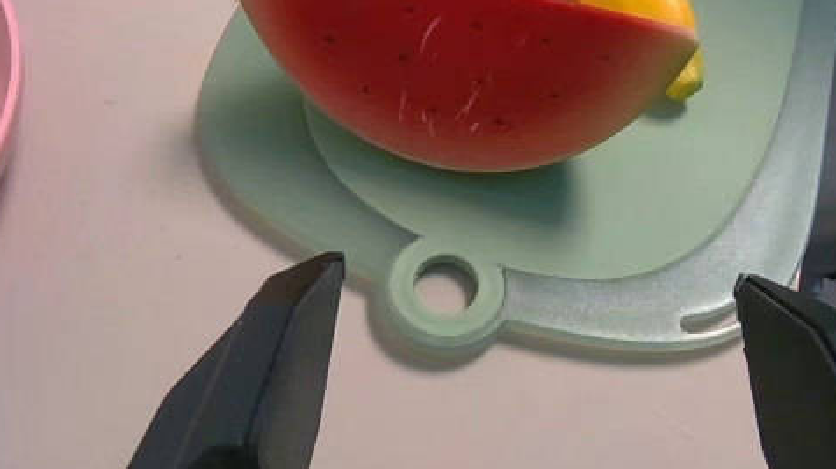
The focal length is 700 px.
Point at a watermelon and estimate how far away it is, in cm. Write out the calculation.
Location: (461, 72)
Edge pixels: (250, 19), (635, 116)
Apparent size = √((635 - 250)² + (116 - 19)²) = 397 px
Physical size ≈ 10.4 cm
Distance from the camera = focal length · physical size / apparent size = 700 · 10.4 / 397 = 18.3 cm
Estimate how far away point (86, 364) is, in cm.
17.6
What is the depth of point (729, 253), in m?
0.199
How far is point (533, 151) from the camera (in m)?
0.188
